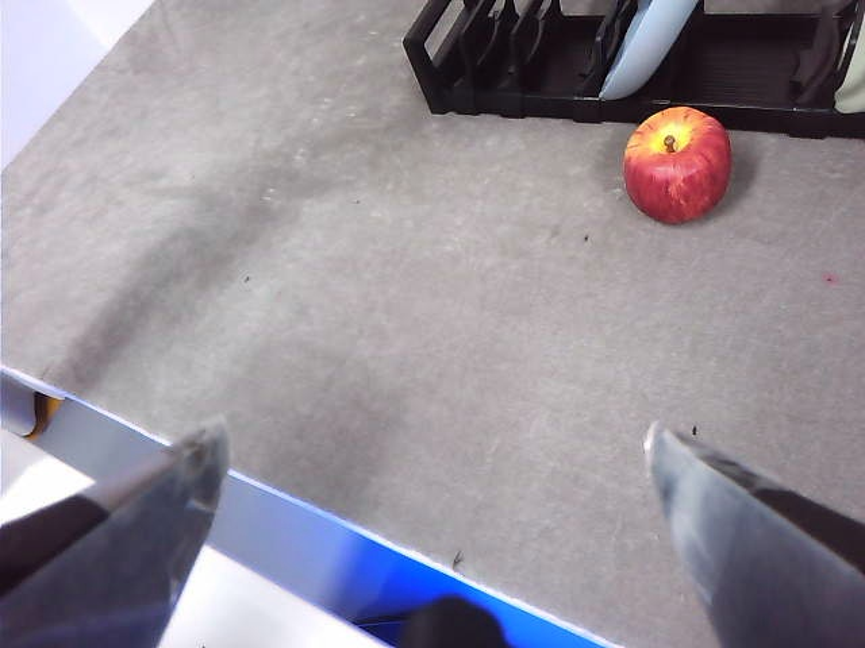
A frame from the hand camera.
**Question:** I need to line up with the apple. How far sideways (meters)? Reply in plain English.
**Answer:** Taken left-right from the claw, the apple is located 0.150 metres right.

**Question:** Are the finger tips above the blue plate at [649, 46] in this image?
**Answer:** No.

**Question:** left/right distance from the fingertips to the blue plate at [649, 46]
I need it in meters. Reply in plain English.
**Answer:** Seen from the wrist camera, the blue plate is offset from the fingertips by 0.134 metres right.

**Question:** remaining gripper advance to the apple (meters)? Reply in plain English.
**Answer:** Depth-wise, along the approach, the apple lies in front of the fingers by 0.286 metres.

